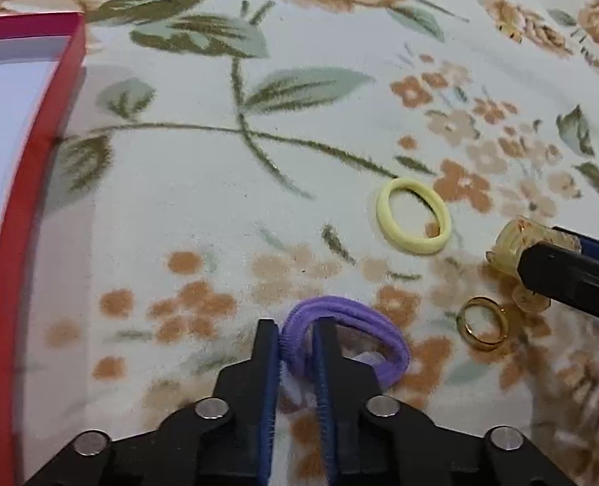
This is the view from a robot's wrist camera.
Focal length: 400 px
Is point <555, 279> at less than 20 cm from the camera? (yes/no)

Yes

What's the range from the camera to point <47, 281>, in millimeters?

It's about 127 mm away.

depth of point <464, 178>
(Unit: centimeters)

Depth: 20.4 cm.

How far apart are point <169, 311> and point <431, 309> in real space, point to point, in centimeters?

Roughly 10.0 cm in a straight line.

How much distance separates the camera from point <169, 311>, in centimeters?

Depth: 13.3 cm.

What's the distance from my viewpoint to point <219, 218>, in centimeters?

15.6 cm from the camera.

